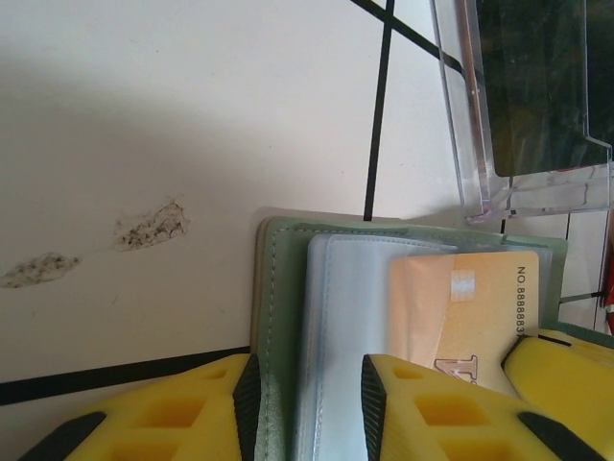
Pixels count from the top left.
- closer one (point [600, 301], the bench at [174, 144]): The bench at [174, 144]
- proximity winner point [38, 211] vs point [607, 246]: Point [38, 211]
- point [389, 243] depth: 11.2 centimeters
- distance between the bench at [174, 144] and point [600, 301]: 37.4 centimeters
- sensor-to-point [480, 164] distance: 16.1 centimeters
